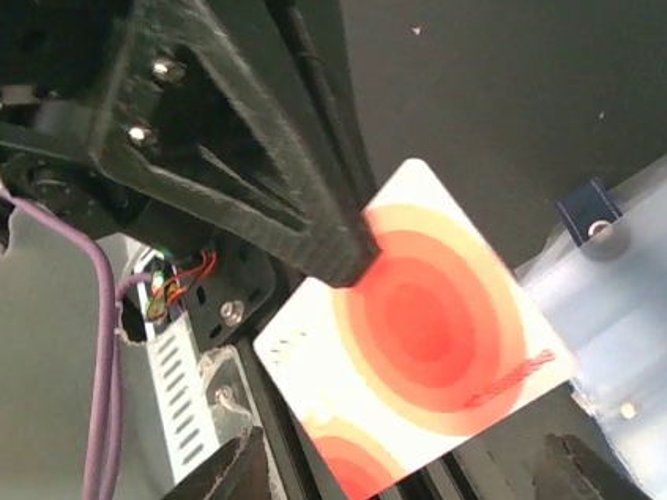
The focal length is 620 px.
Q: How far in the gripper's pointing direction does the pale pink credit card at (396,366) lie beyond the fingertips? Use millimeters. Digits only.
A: 49
